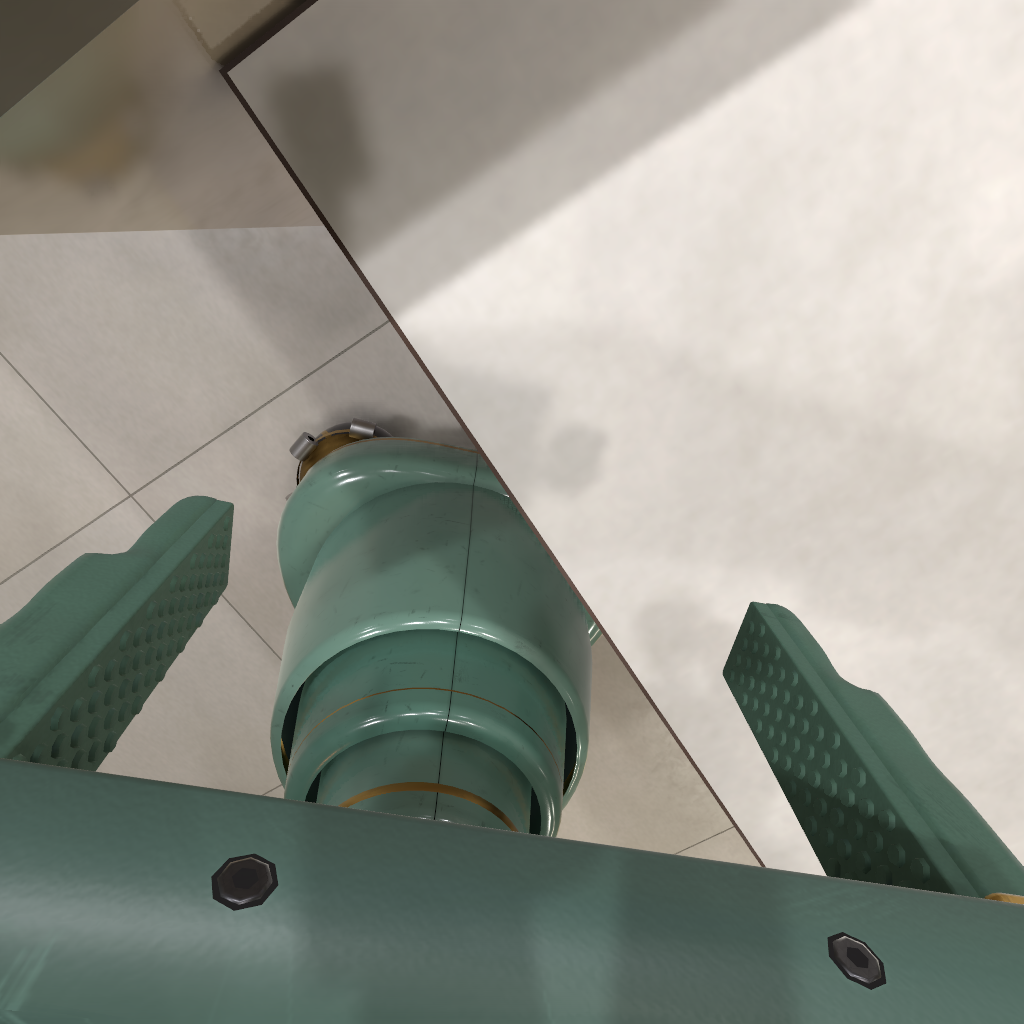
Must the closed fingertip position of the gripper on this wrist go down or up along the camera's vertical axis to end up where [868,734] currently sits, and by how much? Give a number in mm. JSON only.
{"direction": "down", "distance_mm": 19}

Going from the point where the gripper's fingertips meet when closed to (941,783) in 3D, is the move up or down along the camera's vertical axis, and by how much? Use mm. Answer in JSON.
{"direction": "down", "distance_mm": 24}

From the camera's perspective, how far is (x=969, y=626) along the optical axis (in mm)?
327

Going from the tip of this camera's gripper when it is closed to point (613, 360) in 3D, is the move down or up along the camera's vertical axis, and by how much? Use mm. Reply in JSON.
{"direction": "up", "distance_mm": 77}

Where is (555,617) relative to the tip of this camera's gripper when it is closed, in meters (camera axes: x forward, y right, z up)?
(0.558, 0.048, -0.089)

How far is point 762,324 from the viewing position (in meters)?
0.271

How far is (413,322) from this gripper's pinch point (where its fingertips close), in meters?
0.149

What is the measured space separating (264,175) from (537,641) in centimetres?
43.5

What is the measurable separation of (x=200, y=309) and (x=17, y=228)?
84.2 cm

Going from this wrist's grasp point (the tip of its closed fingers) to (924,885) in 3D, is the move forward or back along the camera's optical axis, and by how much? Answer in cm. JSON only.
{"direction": "back", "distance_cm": 6.0}

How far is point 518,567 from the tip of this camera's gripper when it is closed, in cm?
57.9

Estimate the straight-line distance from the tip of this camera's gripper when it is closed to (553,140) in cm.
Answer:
17.5

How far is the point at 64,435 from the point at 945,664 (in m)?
1.194

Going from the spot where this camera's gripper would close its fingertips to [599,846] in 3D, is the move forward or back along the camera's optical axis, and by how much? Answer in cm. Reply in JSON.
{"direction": "back", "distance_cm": 8.8}

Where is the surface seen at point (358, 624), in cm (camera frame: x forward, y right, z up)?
(63.3, -13.9, -10.2)

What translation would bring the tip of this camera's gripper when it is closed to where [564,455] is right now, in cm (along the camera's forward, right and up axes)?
(13.7, 2.6, 4.1)

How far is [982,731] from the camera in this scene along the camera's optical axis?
0.352 m

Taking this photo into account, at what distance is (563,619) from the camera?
72.4cm

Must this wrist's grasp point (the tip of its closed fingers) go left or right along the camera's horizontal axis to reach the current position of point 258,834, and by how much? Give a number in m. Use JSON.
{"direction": "left", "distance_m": 0.017}

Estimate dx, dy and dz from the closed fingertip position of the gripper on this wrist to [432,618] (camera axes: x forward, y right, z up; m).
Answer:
(0.474, -0.067, -0.078)
